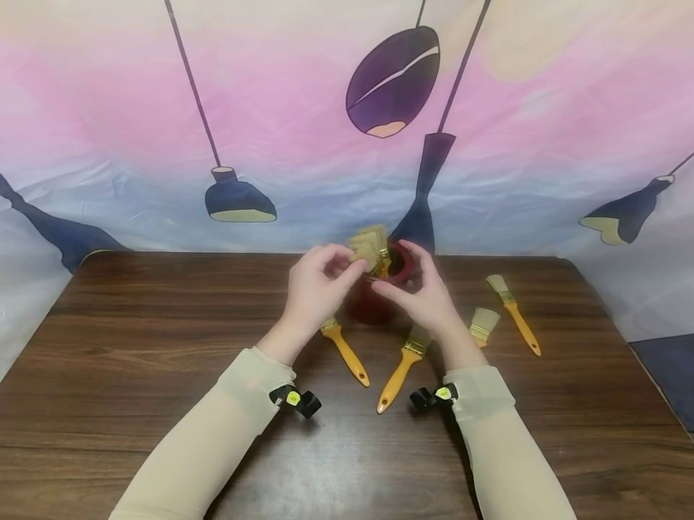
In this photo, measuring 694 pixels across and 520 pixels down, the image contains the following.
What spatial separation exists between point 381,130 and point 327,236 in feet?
0.802

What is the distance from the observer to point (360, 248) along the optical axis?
19.68 inches

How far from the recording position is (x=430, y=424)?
1.610 ft

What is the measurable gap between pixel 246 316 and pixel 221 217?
197 millimetres

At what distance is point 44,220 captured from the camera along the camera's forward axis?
0.544 m

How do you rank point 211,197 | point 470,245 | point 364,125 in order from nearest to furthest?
point 364,125
point 211,197
point 470,245

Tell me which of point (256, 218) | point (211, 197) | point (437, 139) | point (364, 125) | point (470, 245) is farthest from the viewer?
point (470, 245)

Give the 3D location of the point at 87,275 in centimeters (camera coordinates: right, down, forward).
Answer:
(-50.4, 3.5, 62.7)

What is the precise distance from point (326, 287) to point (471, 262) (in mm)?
470

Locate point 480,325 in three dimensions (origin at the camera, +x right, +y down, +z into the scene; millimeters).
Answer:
(226, 124, 596)

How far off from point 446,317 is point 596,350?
30.6cm

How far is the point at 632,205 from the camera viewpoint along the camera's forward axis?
0.551 meters

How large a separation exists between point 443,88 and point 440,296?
29.2cm

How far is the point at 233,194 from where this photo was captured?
0.514 metres

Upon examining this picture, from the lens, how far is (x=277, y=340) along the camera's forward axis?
404 mm

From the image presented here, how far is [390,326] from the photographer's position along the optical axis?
0.599 meters

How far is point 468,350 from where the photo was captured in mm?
469

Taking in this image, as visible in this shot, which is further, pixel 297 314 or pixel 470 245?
pixel 470 245

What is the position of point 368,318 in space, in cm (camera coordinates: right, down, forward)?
(3.7, 11.5, 60.6)

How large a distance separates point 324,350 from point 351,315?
87 millimetres

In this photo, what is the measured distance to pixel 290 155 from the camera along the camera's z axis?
452 mm

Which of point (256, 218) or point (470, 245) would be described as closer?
point (256, 218)

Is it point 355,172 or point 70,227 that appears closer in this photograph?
point 355,172
